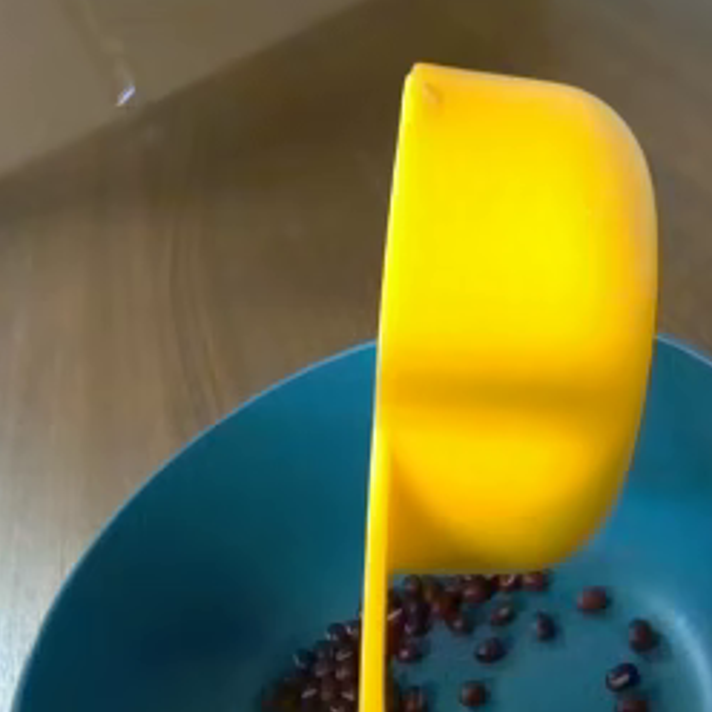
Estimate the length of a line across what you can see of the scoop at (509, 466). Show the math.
Actual size ≈ 2.9 cm
Opposite edges: (370, 457), (625, 475)
Size in pixels = √((625 - 370)² + (475 - 457)²) = 256 px
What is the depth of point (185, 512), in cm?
24.9
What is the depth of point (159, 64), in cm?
87.2
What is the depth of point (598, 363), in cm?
9.7
